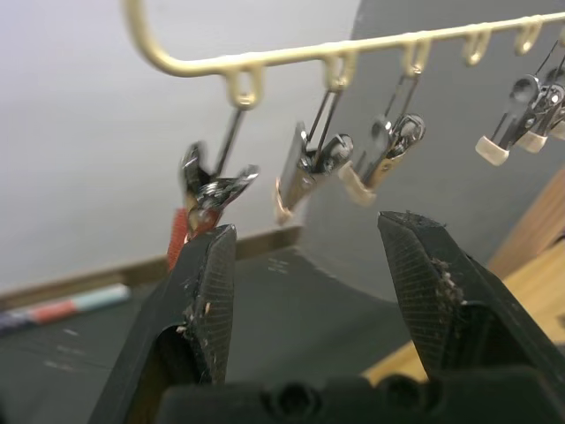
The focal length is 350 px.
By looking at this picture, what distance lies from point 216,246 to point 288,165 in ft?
0.272

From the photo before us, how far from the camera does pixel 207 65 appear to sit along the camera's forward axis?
127mm

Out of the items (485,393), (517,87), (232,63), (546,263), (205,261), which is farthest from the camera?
(546,263)

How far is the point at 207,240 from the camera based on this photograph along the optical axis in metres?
0.086

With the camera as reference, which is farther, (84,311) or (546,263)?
(84,311)

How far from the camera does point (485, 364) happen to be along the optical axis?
65 millimetres

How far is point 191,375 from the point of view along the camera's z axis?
0.219 feet

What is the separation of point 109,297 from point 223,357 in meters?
1.040

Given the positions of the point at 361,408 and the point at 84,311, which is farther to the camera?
the point at 84,311

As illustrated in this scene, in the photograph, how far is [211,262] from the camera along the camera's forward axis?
0.079 meters

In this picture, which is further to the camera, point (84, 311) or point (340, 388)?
point (84, 311)

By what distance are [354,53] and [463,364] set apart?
0.122m

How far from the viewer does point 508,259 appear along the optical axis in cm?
51.6

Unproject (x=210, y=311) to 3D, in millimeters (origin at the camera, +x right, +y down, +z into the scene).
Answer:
(-16, 21, 72)

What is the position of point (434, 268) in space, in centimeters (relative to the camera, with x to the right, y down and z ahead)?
(3.0, 1.3, 7.1)

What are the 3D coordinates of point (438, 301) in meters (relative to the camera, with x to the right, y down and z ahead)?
(0.030, 0.019, 0.070)

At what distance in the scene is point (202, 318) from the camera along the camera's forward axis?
0.067 m

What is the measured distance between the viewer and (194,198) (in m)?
0.145

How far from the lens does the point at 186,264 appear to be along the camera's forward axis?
0.253ft

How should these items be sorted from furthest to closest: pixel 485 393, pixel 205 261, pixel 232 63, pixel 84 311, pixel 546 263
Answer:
pixel 84 311 > pixel 546 263 > pixel 232 63 > pixel 205 261 > pixel 485 393

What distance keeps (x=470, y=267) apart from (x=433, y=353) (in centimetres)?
2.0

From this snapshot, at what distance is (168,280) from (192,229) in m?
0.067

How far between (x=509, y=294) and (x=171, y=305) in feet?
0.215
